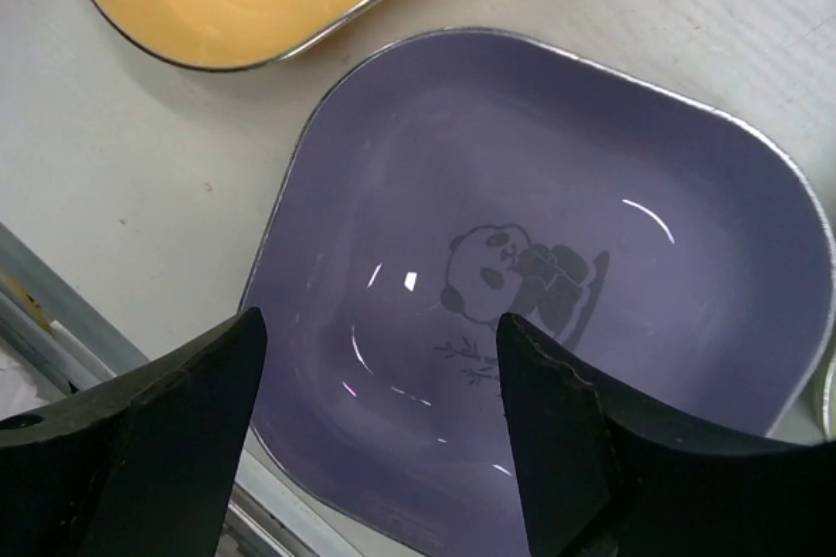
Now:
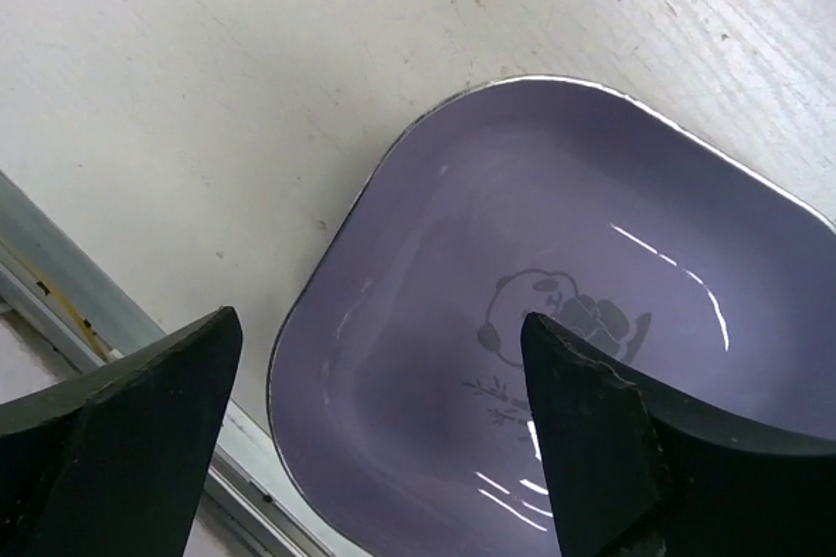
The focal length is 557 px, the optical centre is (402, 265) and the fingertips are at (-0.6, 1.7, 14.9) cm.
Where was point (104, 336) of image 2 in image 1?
[45, 308]
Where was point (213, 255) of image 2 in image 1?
[117, 223]
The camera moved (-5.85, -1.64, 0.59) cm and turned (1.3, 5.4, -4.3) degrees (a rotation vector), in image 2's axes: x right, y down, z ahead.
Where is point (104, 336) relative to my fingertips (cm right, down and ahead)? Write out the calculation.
In image 1: (45, 308)
Lens distortion: small
Without the rotation = (45, 308) rotated by (-1.3, -5.4, 4.3) degrees = (-38, 293)
Disparity in x = -38 - 104 = -142 px
Pixels from centre = -38 - 402 = -440 px
Depth = (focal length * move right - pixels from centre * move ahead) / disparity = (557 * (-5.85) - (-440) * 0.59) / (-142) = (-3258.45 - (-259.6)) / (-142) = -2998.85 / (-142) = 21.1 cm
Right of the camera = (x - centre x) * depth / focal length = (104 - 402) * 21.1 / 557 = -11.3 cm
Down from the camera = (y - centre y) * depth / focal length = (336 - 265) * 21.1 / 557 = 2.7 cm
From the fingertips = (right, down, depth) - fingertips = (-11.3, 2.7, 21.1) - (-0.6, 1.7, 14.9) = (-10.7, 1.0, 6.2) cm
Between the fingers? no
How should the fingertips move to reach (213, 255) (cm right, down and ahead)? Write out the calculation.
In image 1: (117, 223)
Lens distortion: small
Without the rotation = (117, 223) rotated by (-1.3, -5.4, 4.3) degrees = (52, 209)
Disparity in x = 52 - 213 = -161 px
Pixels from centre = 52 - 402 = -350 px
Depth = (focal length * move right - pixels from centre * move ahead) / disparity = (557 * (-5.85) - (-350) * 0.59) / (-161) = (-3258.45 - (-206.5)) / (-161) = -3051.95 / (-161) = 19.0 cm
Right of the camera = (x - centre x) * depth / focal length = (213 - 402) * 19.0 / 557 = -6.4 cm
Down from the camera = (y - centre y) * depth / focal length = (255 - 265) * 19.0 / 557 = -0.3 cm
From the fingertips = (right, down, depth) - fingertips = (-6.4, -0.3, 19.0) - (-0.6, 1.7, 14.9) = (-5.8, -2.0, 4.1) cm
Between the fingers? no
